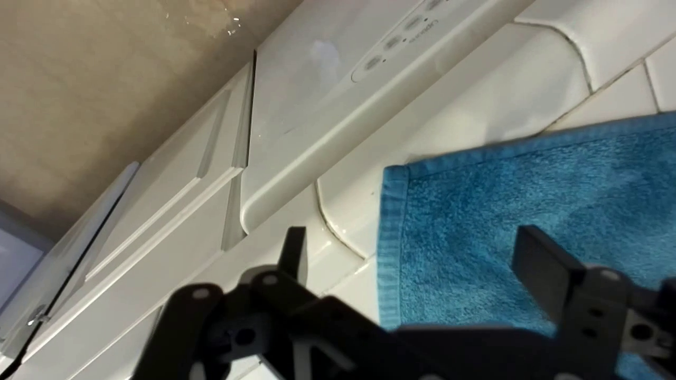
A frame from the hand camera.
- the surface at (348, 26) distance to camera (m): 0.483
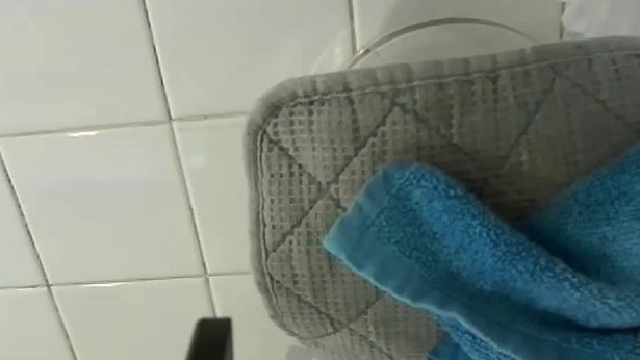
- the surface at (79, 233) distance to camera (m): 0.496
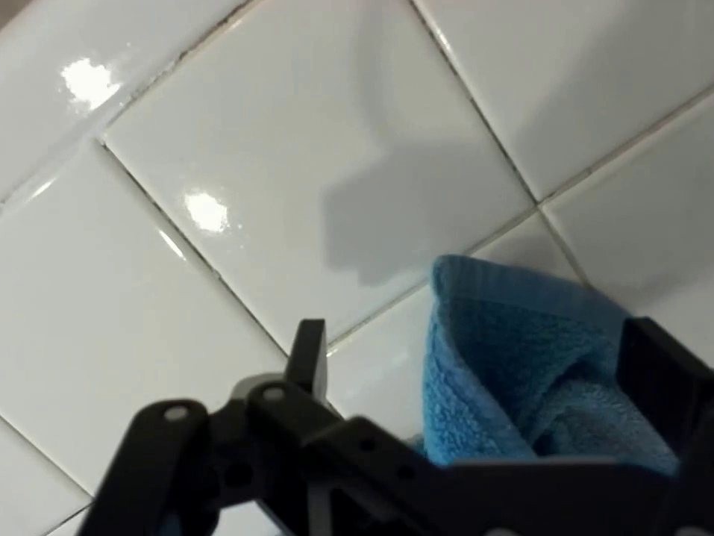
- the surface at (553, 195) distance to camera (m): 0.193
